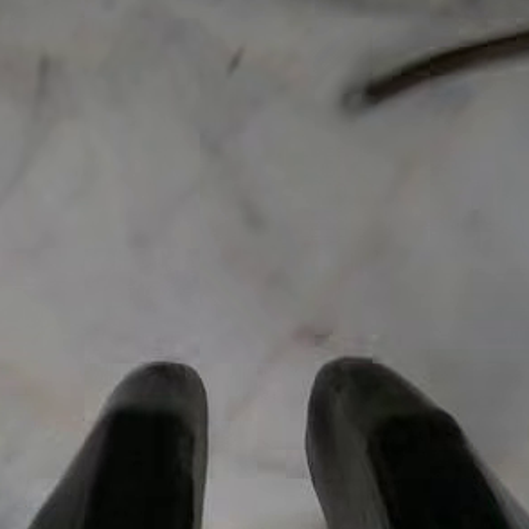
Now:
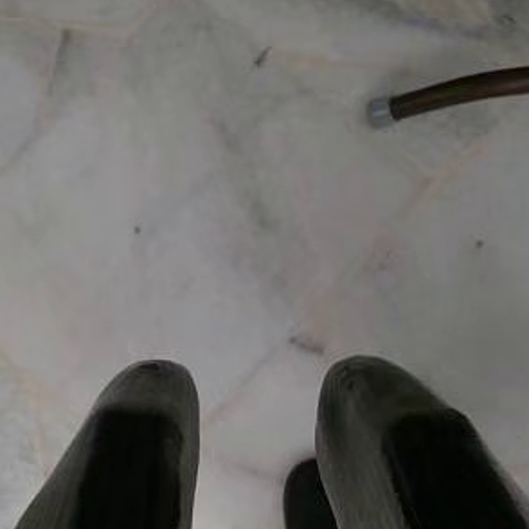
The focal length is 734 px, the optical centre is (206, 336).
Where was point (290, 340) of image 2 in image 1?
[294, 334]
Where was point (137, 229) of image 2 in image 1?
[132, 242]
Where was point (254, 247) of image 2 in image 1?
[248, 247]
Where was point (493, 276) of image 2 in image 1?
[488, 248]
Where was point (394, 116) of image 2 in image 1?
[371, 98]
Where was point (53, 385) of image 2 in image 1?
[66, 404]
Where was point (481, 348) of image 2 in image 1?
[483, 321]
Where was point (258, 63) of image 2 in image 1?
[233, 67]
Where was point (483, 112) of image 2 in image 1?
[459, 88]
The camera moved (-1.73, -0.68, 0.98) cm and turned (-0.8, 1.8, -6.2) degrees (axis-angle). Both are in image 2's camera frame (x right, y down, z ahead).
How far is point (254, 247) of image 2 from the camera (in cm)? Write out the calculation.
In image 1: (248, 247)
Lens distortion: small
Without the rotation = (248, 247) rotated by (0.8, -1.8, 6.2) degrees = (235, 241)
Shift in x = 235 - 254 = -19 px
Pixels from centre = 235 - 206 = 29 px
Depth = (focal length · move right - pixels from centre · move ahead) / shift = (734 · (-1.73) - 29 · 0.98) / (-19) = (-1269.82 - 28.42) / (-19) = -1298.24 / (-19) = 68.3 cm
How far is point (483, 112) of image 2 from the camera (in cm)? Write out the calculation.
In image 1: (459, 88)
Lens distortion: small
Without the rotation = (459, 88) rotated by (0.8, -1.8, 6.2) degrees = (460, 107)
Shift in x = 460 - 483 = -23 px
Pixels from centre = 460 - 206 = 254 px
Depth = (focal length · move right - pixels from centre · move ahead) / shift = (734 · (-1.73) - 254 · 0.98) / (-23) = (-1269.82 - 248.92) / (-23) = -1518.74 / (-23) = 66.0 cm
